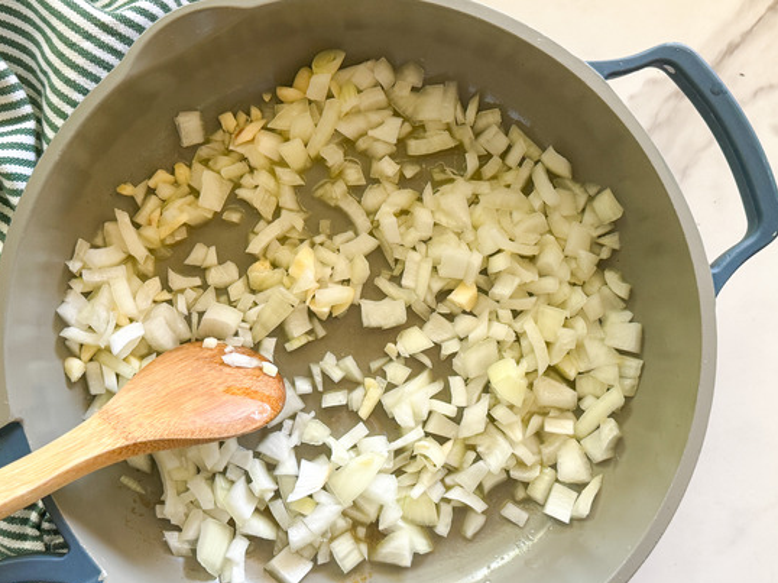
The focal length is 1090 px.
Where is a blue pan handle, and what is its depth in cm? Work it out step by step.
Location: (726, 139)
Edge pixels: (665, 44), (770, 240)
Apparent size = sqrt((770 - 665)^2 + (240 - 44)^2) = 222 px
True size: about 9.0 cm
Distance = focal length * true size / apparent size = 1090 * 9.0 / 222 = 44.2 cm
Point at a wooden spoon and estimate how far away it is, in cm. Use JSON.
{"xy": [99, 443], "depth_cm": 43.2}
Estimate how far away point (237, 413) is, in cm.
45.5
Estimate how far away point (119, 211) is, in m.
0.492
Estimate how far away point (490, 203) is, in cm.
49.7
